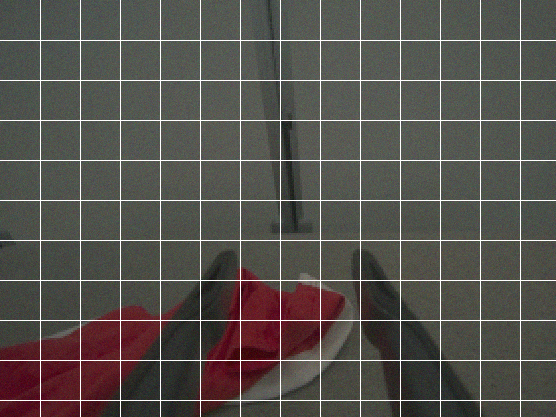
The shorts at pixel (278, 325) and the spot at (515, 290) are 25.1 cm apart.
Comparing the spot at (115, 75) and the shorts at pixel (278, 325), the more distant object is the spot at (115, 75).
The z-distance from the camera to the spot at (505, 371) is 19.5 cm.
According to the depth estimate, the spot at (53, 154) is 83.6 cm from the camera.
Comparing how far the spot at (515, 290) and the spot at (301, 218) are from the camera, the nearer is the spot at (515, 290).
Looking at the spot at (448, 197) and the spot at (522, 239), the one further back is the spot at (448, 197).
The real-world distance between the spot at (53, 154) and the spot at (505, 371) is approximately 106.5 cm.
